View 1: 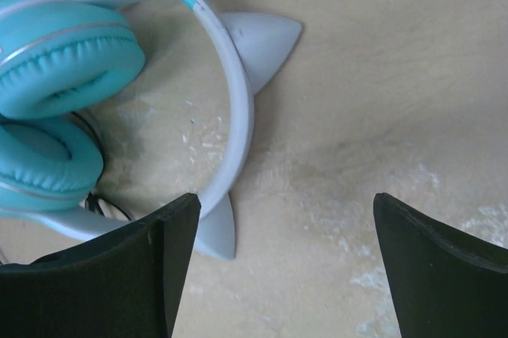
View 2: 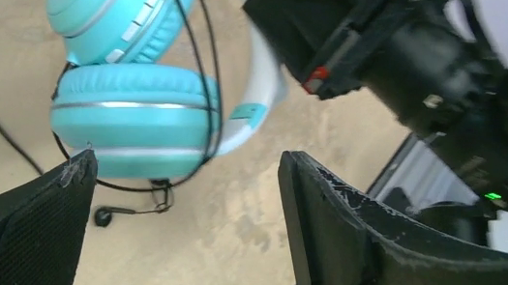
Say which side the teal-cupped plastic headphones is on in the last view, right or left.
left
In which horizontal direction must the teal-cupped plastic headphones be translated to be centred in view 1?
right
